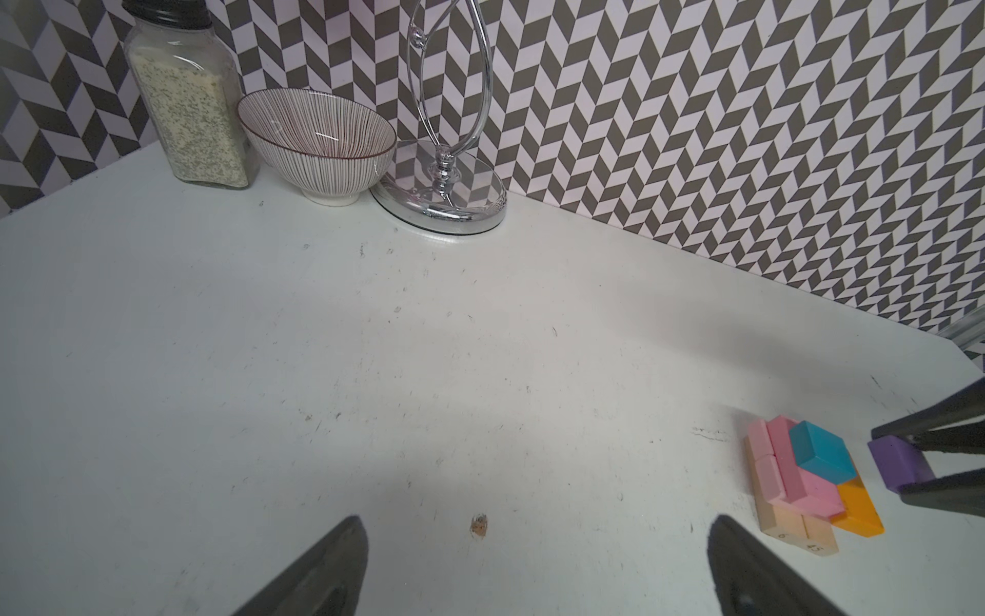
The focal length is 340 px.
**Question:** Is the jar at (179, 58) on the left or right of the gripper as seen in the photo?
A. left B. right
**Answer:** A

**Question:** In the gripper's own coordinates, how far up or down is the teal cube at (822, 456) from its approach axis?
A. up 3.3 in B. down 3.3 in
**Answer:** B

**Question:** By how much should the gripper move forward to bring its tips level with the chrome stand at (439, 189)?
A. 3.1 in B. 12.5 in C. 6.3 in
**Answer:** B

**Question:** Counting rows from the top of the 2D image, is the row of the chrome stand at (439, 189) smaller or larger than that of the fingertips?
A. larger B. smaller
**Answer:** B

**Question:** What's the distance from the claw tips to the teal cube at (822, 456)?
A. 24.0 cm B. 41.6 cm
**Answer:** A

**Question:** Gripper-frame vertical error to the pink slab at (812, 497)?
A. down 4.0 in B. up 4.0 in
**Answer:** A

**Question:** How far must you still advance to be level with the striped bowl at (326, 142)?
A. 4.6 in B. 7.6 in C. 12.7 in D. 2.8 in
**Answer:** C

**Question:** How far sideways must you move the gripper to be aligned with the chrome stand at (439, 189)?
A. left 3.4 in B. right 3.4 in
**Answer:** A

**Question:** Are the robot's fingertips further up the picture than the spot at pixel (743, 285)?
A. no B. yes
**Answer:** A

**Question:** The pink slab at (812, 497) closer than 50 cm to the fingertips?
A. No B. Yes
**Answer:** B

